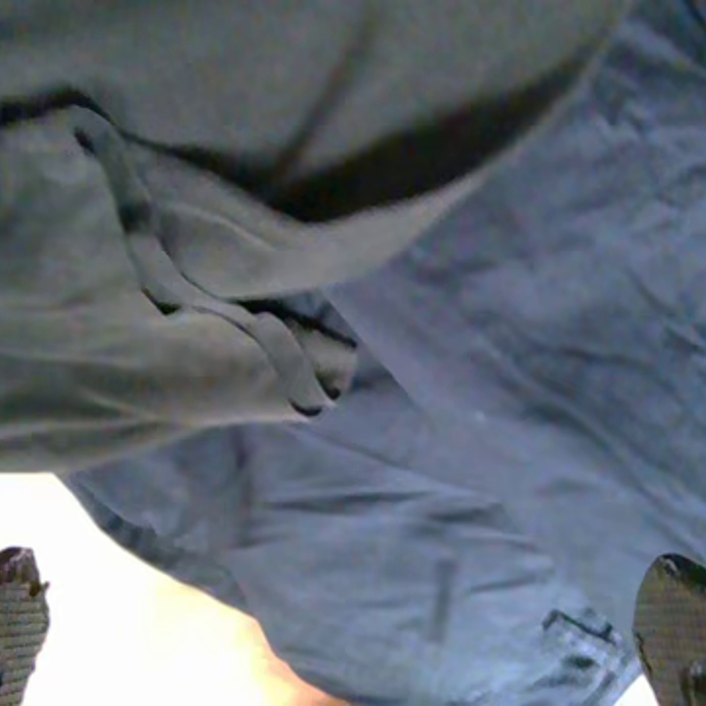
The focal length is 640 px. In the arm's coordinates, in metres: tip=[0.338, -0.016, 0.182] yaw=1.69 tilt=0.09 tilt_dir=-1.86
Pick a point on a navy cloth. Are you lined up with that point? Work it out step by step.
Navy cloth: at (665, 371)
Spot straight below the gripper: (380, 263)
Error right in the picture ~ 0.123 m
Error up in the picture ~ -0.041 m
Picture right, in the arm's axes = (cos(yaw), sin(yaw)) = (cos(1.69), sin(1.69)) = (-0.119, 0.993)
Picture up, in the arm's axes = (-sin(yaw), cos(yaw)) = (-0.993, -0.119)
Move = error right * picture right + error up * picture up = 0.123 * (-0.119, 0.993) + (-0.041) * (-0.993, -0.119) = (0.026, 0.127) m
Goal = tip + move = (0.338, -0.016) + (0.026, 0.127) = (0.364, 0.111) m
Length of the move = sqrt(0.026**2 + 0.127**2) = 0.130 m
Lined up (within 0.02 m)? 0.130 >= 0.02, so no
